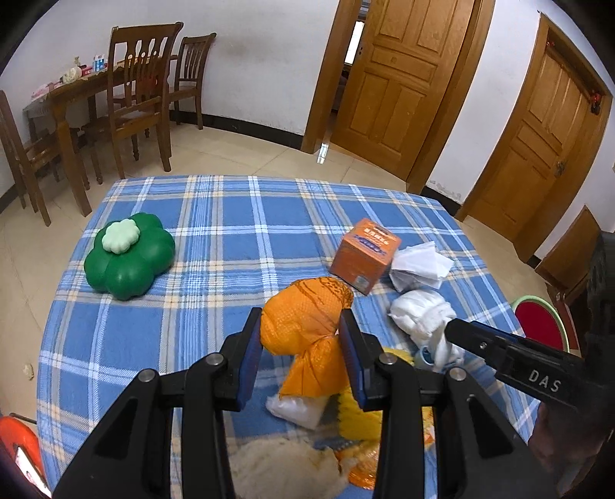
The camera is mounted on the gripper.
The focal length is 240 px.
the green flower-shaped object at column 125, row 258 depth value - 15.4 cm
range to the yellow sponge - 11.0 cm
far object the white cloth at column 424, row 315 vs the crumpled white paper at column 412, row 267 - the crumpled white paper
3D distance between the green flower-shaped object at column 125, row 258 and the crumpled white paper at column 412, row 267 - 25.3 cm
